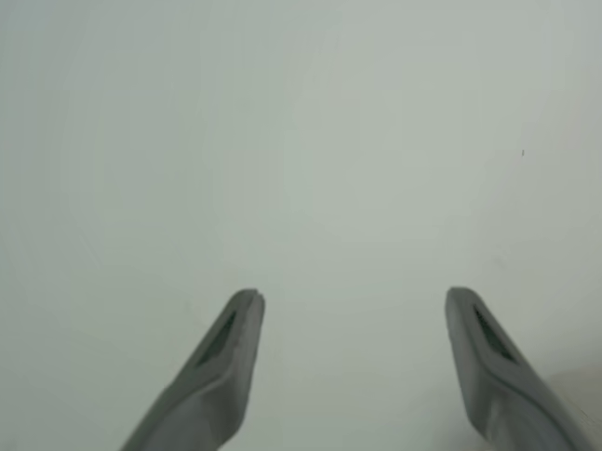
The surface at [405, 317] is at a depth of 24.2 in.
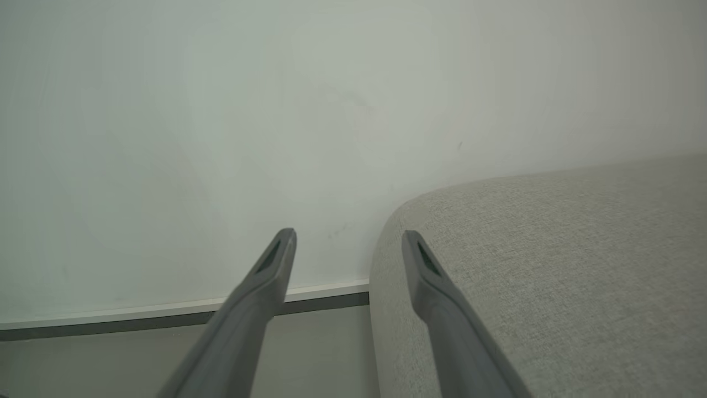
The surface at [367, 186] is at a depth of 18.4 in.
